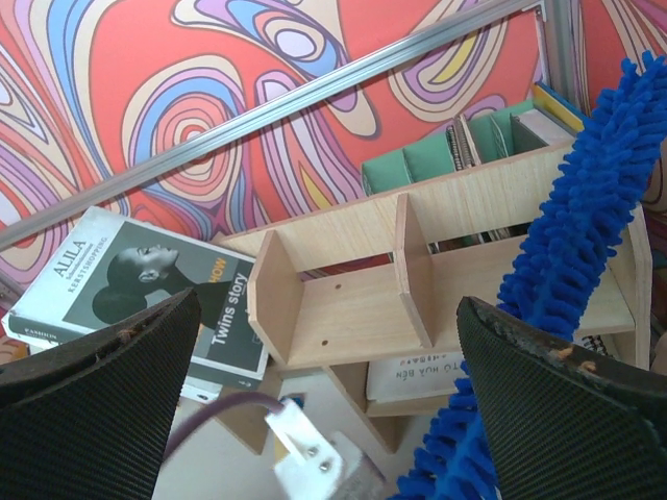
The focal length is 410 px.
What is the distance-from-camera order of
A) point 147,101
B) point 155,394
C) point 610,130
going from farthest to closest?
point 147,101
point 610,130
point 155,394

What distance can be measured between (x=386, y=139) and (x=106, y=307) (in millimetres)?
540

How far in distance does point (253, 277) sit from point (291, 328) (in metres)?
0.099

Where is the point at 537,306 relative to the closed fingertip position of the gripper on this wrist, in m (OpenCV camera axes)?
(0.139, 0.018, 0.126)

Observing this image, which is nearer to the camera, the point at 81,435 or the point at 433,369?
the point at 81,435

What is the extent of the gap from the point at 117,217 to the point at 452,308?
0.435 m

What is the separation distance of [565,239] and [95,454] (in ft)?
0.984

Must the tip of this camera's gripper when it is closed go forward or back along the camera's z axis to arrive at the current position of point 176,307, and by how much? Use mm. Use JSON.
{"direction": "back", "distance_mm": 21}

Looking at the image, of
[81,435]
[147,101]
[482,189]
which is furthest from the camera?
[147,101]

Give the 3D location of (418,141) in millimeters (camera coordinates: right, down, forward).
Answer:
(159, -209, 760)

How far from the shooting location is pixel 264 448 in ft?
2.405

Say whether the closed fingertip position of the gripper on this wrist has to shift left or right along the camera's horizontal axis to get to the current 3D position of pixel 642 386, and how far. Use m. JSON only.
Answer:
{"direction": "right", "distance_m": 0.053}

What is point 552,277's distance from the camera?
0.916 ft

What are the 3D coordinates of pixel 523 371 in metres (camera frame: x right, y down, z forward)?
(0.047, 0.028, 0.100)

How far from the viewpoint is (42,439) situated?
0.070 meters

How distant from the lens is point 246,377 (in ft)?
1.544

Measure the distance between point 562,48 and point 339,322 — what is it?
525 mm

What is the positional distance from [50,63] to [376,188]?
1.968ft

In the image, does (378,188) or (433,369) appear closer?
(433,369)

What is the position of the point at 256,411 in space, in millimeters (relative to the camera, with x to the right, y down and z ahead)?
(-136, 284, 741)

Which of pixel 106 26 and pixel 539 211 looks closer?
pixel 539 211

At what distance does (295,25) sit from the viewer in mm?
647

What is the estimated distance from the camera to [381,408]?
0.553 meters

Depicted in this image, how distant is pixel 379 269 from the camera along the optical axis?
56.5cm

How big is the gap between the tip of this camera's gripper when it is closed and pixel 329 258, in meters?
0.414

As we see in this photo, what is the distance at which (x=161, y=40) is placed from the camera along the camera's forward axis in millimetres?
664

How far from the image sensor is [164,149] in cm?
77.8
